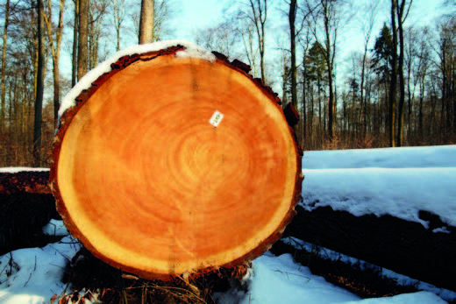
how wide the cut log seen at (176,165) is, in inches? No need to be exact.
26 in.
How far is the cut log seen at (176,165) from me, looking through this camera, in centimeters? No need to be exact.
85 cm.
